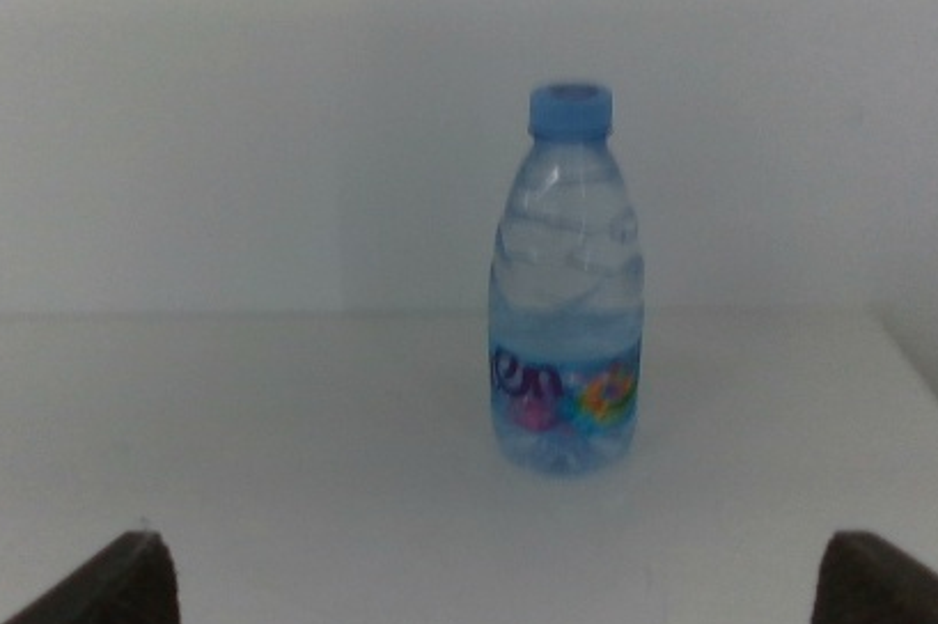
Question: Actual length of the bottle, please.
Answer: 0.165 m

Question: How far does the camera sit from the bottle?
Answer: 0.419 m

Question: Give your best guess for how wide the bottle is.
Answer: 0.062 m

